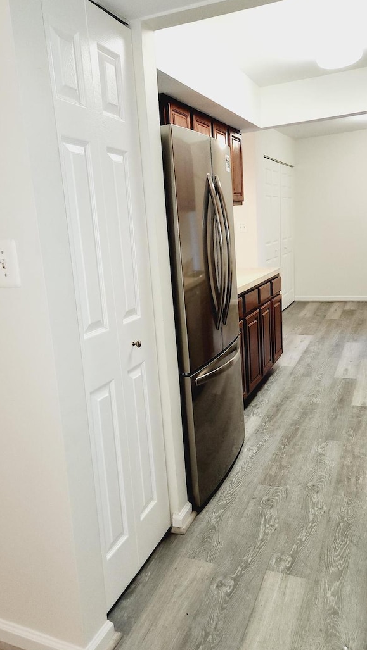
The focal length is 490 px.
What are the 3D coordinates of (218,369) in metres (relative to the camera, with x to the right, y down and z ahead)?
(0.18, 0.23, 2.46)

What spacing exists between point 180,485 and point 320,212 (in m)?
5.97

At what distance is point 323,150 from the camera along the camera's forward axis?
709cm

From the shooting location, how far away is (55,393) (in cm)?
139

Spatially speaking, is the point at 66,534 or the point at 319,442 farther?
the point at 319,442

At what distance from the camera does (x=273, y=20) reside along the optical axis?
2922mm

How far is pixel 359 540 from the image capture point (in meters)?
2.07

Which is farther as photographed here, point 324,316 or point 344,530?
point 324,316

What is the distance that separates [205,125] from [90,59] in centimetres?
217

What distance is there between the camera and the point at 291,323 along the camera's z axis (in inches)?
242

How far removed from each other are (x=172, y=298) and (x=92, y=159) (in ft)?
2.39

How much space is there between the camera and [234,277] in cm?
275

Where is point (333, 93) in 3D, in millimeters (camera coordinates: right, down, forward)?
(1265, -1961, 4146)

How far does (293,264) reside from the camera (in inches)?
292

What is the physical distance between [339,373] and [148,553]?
2711 mm

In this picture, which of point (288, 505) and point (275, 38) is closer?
point (288, 505)

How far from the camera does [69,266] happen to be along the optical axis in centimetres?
144

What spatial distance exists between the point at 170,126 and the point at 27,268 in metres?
1.01

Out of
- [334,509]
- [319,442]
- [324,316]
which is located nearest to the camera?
[334,509]

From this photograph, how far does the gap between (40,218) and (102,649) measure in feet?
4.53

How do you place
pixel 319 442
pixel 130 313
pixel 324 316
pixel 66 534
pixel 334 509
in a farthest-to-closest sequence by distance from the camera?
1. pixel 324 316
2. pixel 319 442
3. pixel 334 509
4. pixel 130 313
5. pixel 66 534

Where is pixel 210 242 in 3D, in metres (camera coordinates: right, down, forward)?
(0.13, -0.40, 2.35)

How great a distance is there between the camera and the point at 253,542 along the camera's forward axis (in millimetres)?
2105
